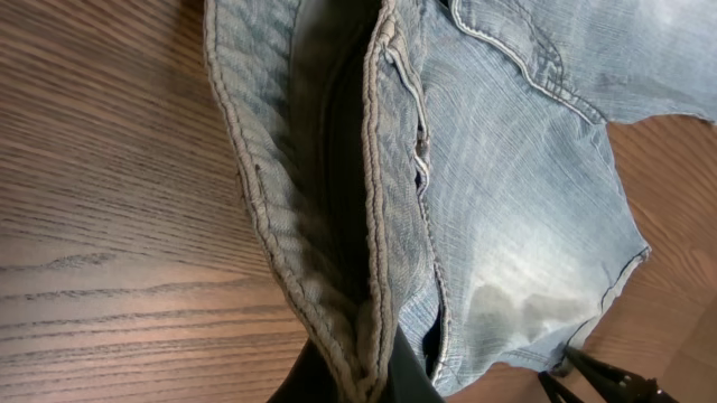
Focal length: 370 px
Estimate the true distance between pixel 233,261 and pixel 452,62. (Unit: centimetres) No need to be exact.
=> 18 centimetres
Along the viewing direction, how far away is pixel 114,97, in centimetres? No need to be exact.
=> 15 centimetres
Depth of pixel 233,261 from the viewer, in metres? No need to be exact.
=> 0.20 metres
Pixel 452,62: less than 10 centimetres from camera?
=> no
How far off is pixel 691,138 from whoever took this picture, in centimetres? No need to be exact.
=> 41 centimetres
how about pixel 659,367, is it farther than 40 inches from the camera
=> no
